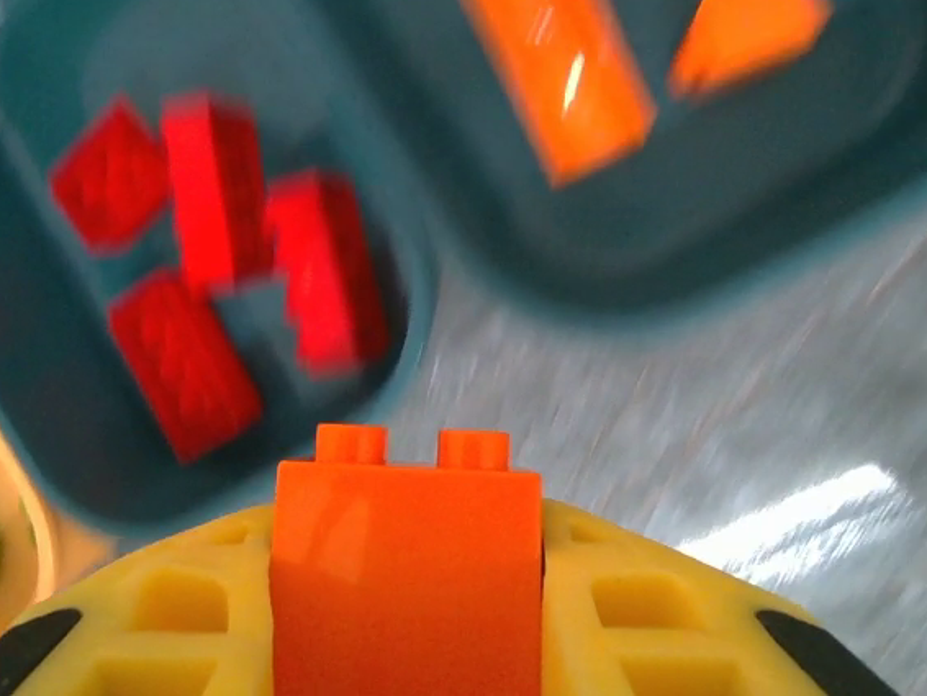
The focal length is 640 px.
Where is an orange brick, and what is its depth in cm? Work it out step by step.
Pixel: (405, 557)
Edges: (271, 574), (541, 574)
Span in the image = 541 - 271 = 270 px
Physical span ~ 3.0 cm
Depth = focal length * physical span / span in the image = 640 * 3.0 / 270 = 7.1 cm
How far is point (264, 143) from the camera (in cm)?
24.8
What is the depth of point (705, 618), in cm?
6.1
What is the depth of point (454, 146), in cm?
22.4
